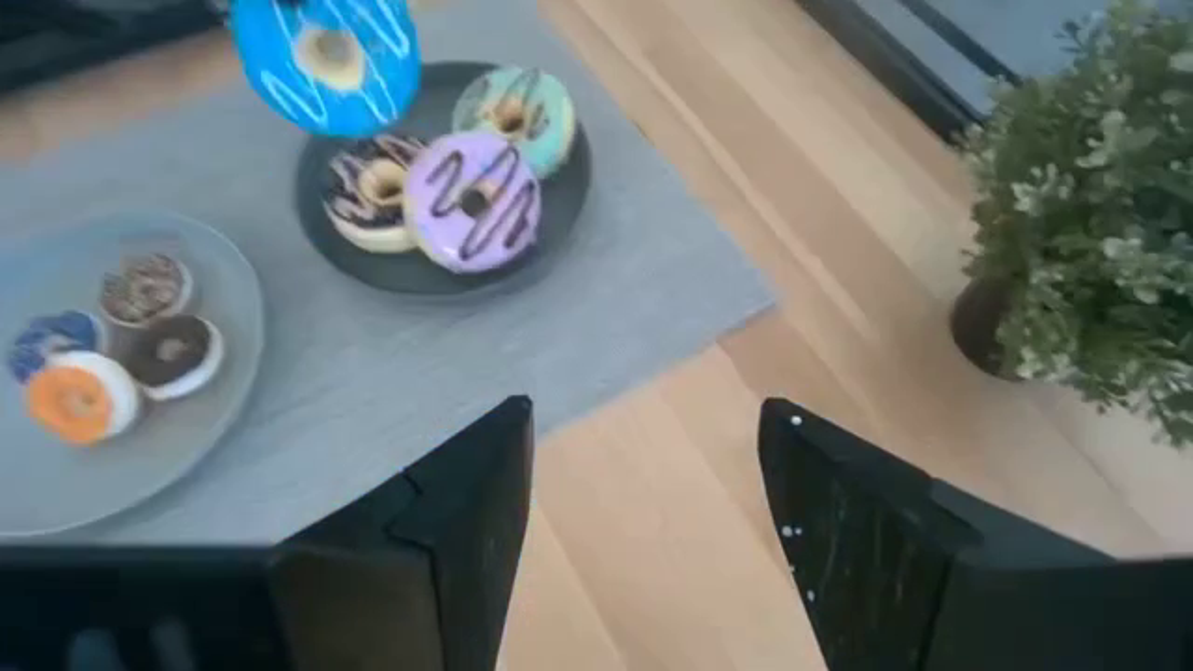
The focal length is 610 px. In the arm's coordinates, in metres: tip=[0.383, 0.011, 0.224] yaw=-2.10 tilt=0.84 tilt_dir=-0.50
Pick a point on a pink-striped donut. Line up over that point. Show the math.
Pink-striped donut: pixel (472, 196)
Spot straight below the gripper: (629, 573)
Gap right in the picture ≈ -0.092 m
Gap up in the picture ≈ 0.205 m
Picture right, in the arm's axes = (cos(yaw), sin(yaw)) = (cos(-2.10), sin(-2.10)) = (-0.505, -0.863)
Picture up, in the arm's axes = (-sin(yaw), cos(yaw)) = (0.863, -0.505)
Move = gap right × picture right + gap up × picture up = -0.092 × (-0.505, -0.863) + 0.205 × (0.863, -0.505) = (0.223, -0.024) m
New position = tip + move = (0.383, 0.011) + (0.223, -0.024) = (0.606, -0.013) m
Length of the move = √(0.223² + (-0.024)²) = 0.224 m
Already lined up (within 0.02 m)? 0.224 ≥ 0.02, so no
